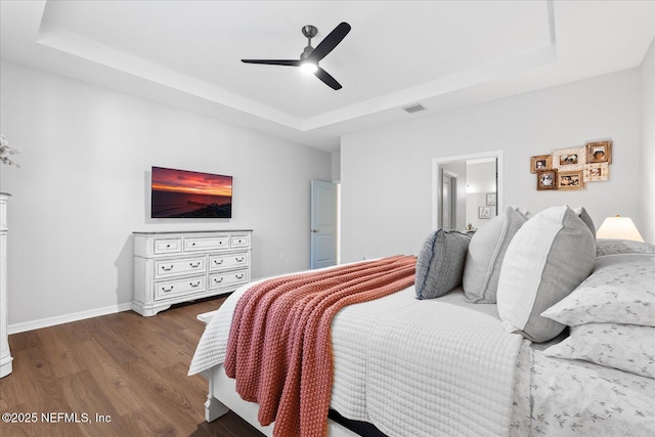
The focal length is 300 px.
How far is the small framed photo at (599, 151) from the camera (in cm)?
315.0
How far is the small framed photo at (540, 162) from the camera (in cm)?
348.4
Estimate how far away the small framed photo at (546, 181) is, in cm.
344.3
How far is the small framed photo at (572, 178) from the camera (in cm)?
331.2
